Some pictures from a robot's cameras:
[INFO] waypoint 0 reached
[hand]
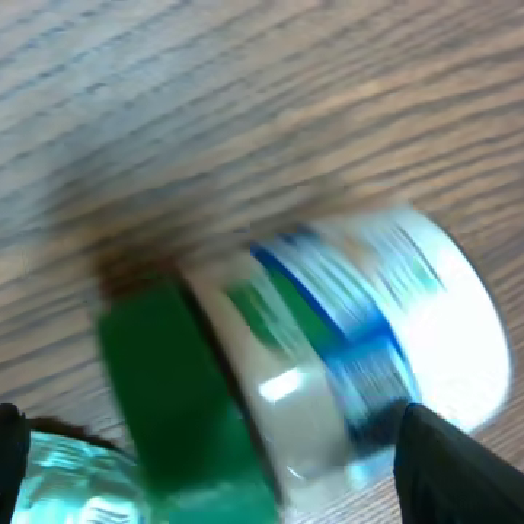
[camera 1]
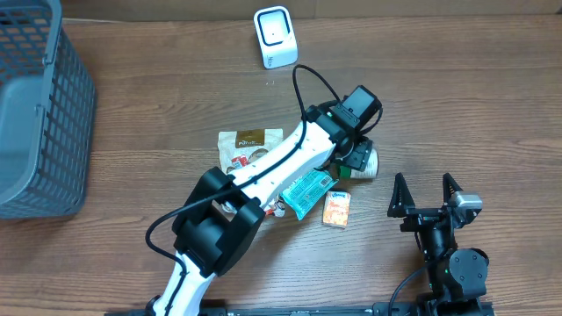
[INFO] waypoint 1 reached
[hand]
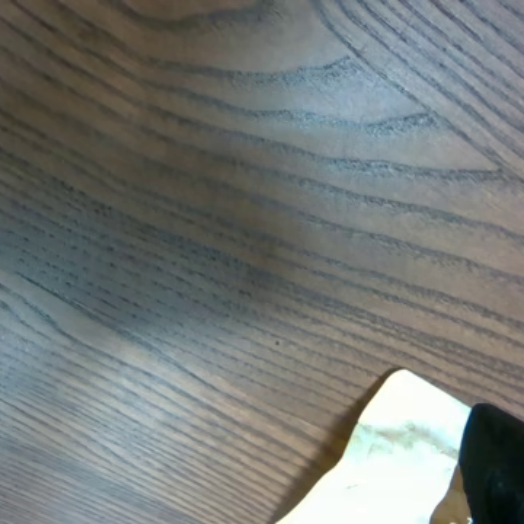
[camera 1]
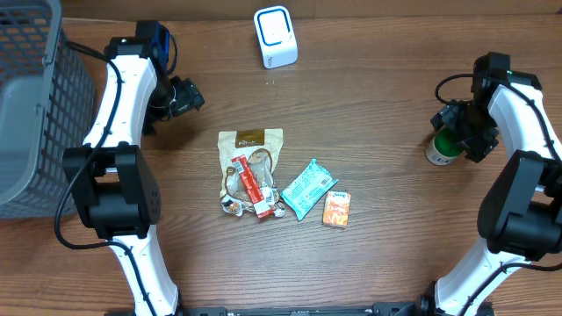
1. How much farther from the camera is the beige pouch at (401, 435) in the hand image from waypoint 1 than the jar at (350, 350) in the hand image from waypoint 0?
9.2 cm.
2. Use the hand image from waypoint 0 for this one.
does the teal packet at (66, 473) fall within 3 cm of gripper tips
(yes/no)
No.
